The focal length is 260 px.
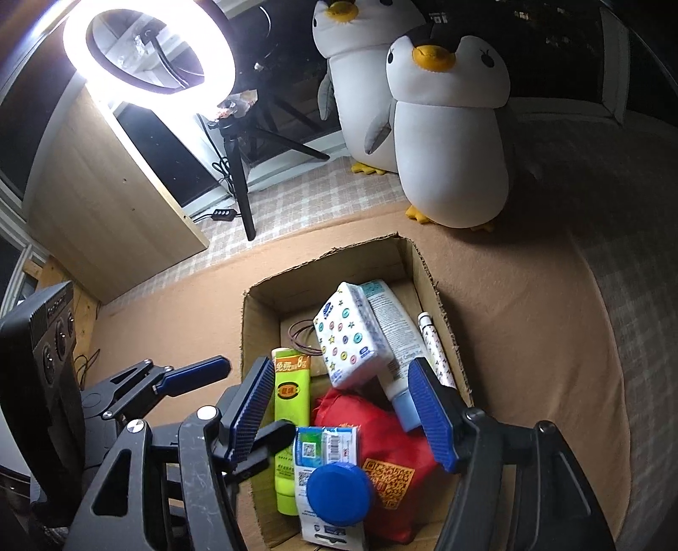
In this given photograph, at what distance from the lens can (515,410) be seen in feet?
0.560

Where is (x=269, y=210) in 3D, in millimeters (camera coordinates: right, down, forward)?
(-118, -137, 409)

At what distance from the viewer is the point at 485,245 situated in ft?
0.805

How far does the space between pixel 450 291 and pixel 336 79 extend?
0.931ft

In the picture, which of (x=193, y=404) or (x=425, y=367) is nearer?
(x=425, y=367)

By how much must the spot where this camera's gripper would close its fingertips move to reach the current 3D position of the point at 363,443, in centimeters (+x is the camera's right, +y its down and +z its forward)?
(1.5, 6.8, 3.2)

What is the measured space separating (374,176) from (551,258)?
26.2cm

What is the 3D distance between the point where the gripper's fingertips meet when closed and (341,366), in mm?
66

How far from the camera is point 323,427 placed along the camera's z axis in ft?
0.579

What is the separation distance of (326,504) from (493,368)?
173 millimetres

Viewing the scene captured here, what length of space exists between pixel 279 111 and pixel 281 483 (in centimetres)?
57.0

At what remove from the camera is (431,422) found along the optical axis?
8.2cm

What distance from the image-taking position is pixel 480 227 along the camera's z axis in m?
0.248

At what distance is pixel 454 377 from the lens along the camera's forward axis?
164 mm

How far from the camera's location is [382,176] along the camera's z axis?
0.349 metres

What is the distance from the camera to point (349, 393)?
20.0 cm

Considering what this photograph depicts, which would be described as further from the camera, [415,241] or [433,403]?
[415,241]

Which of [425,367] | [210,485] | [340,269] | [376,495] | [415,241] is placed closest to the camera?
[210,485]

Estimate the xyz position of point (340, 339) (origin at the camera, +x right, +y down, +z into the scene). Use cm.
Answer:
(0.0, 3.6, 19.9)

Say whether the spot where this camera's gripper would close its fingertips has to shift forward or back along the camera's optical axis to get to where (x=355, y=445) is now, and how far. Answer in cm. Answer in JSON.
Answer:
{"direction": "forward", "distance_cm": 2.9}

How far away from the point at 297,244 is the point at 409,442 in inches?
10.70

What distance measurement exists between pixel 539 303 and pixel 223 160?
49.4 cm

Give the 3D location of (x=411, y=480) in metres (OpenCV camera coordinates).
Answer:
(0.047, 0.125, 0.138)

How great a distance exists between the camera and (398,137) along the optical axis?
201 mm

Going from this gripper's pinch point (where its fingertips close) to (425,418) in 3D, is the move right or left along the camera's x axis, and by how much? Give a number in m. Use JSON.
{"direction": "right", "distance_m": 0.032}

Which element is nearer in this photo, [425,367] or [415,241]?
[425,367]

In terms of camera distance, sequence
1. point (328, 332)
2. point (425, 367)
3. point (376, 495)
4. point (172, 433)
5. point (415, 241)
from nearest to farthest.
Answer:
1. point (172, 433)
2. point (425, 367)
3. point (376, 495)
4. point (328, 332)
5. point (415, 241)
